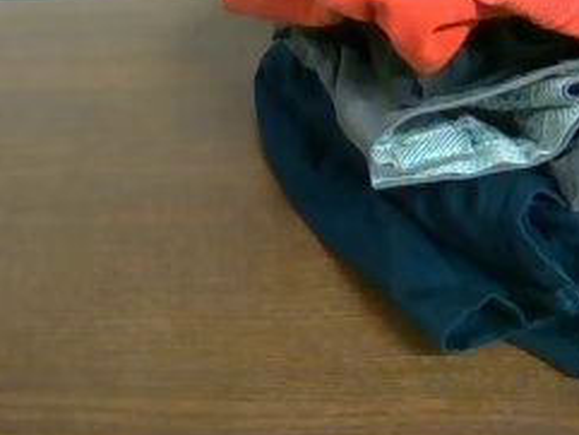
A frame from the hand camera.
how far away is pixel [457, 433] from the camera in this shot
Options: 0.291 metres | 0.135 metres
0.291 metres
Please tell me the depth of pixel [126, 231] as seen from the camera.
Options: 0.377 metres | 0.243 metres
0.377 metres
Looking at this photo, what's the depth of pixel [568, 400]?
Options: 0.303 metres | 0.184 metres
0.303 metres
What's the range from the camera to pixel [500, 145]?
Options: 0.481 metres | 0.322 metres | 1.074 metres | 0.719 metres
0.322 metres
Where along the depth axis is pixel [544, 118], counting from the camera?
Options: 0.160 metres | 0.316 metres
0.316 metres
